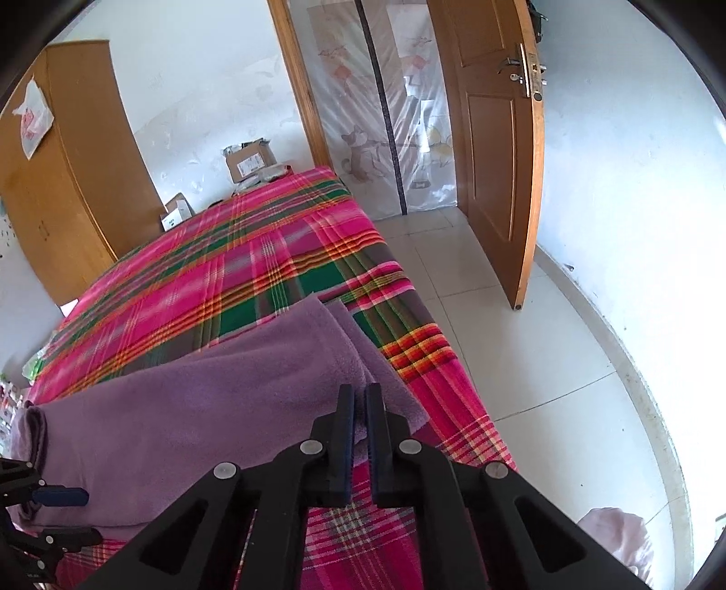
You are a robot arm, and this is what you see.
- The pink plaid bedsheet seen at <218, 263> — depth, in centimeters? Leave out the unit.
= 30.5
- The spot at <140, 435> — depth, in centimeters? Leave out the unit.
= 13.8
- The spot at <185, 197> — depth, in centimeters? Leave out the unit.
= 126.1
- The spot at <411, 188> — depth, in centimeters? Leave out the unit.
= 167.5
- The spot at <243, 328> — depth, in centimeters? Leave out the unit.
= 20.9
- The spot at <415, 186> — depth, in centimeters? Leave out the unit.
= 166.5
